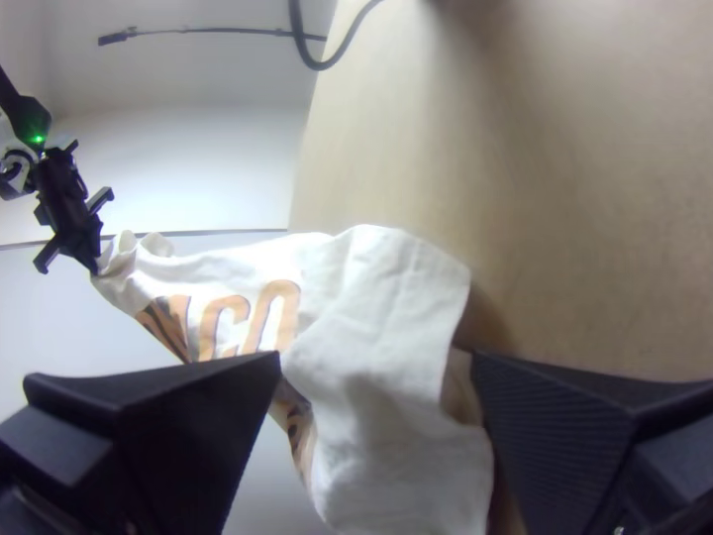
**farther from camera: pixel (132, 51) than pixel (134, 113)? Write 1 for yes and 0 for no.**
0

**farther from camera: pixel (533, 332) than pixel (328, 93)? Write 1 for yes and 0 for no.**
0

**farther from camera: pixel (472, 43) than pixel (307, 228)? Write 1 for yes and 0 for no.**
0

